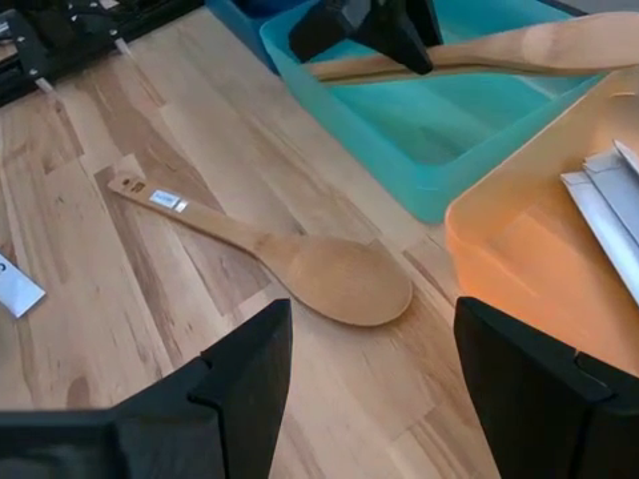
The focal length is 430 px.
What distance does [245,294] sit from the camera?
0.320 metres

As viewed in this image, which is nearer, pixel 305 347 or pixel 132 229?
pixel 305 347

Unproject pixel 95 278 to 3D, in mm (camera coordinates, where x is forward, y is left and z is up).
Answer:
(360, 183, -32)

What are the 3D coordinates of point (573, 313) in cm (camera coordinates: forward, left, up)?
(25.8, -15.8, -4.6)

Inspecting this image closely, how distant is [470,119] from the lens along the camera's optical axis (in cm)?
37.0

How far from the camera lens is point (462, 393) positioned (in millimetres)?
247

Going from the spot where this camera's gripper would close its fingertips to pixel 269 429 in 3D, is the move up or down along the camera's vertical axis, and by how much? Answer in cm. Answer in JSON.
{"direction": "down", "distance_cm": 1.8}

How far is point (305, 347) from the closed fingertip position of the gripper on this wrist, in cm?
18.6

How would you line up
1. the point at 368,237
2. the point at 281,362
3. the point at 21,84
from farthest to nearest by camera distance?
1. the point at 21,84
2. the point at 368,237
3. the point at 281,362

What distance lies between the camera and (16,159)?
48.3cm

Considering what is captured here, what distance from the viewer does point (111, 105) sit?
506mm

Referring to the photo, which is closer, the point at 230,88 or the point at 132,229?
the point at 132,229

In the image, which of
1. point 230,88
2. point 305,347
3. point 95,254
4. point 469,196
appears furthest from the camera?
point 230,88

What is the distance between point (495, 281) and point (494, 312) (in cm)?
20.4

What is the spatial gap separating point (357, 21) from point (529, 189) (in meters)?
0.162

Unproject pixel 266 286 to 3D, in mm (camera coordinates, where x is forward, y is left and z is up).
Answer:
(319, 38, -35)

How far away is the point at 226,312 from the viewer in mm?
314

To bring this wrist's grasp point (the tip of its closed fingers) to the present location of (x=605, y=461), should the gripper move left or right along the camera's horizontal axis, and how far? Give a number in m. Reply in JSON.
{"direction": "right", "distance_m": 0.022}

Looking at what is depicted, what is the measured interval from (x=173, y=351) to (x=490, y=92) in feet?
1.123

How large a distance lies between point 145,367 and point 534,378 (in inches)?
11.34

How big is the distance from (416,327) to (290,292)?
92 mm

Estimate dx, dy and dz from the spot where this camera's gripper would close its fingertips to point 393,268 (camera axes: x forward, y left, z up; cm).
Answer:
(19.1, -3.6, -0.1)

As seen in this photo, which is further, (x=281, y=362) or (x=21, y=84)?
(x=21, y=84)

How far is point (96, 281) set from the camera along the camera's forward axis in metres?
0.358

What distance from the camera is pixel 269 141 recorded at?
412mm

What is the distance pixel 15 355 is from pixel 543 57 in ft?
1.446

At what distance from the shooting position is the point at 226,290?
0.325 meters
